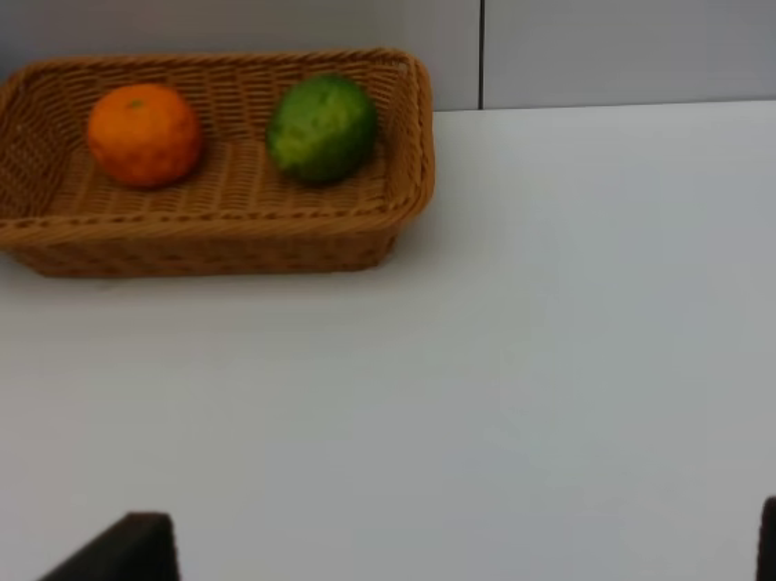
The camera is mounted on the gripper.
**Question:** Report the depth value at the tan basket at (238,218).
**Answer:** Approximately 19.4 inches.

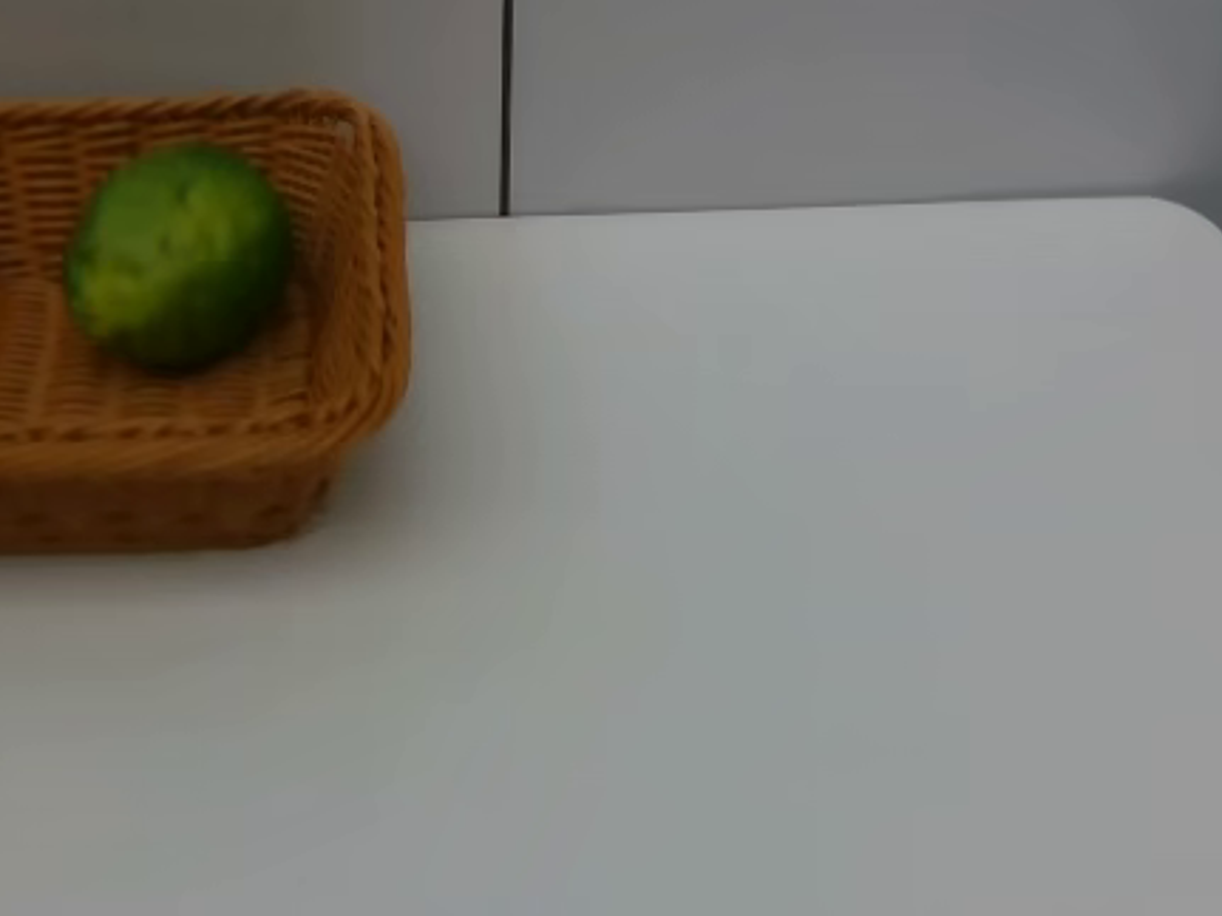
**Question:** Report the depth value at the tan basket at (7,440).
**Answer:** Approximately 19.3 inches.

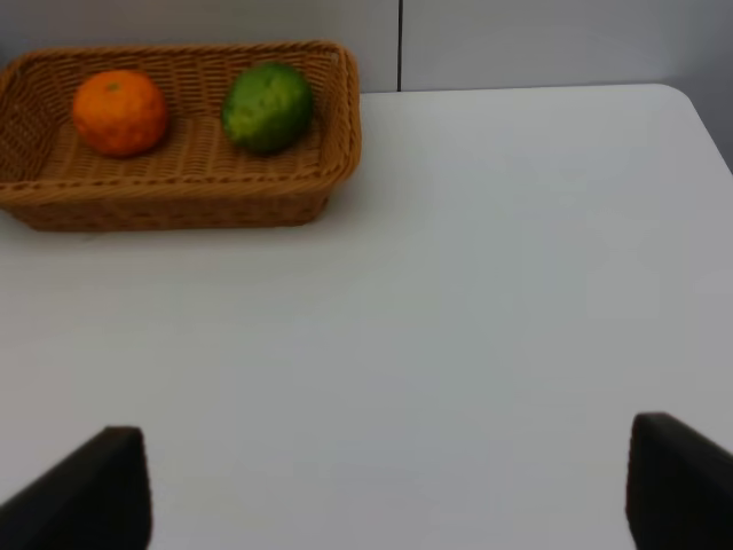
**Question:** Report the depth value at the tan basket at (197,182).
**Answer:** Approximately 19.3 inches.

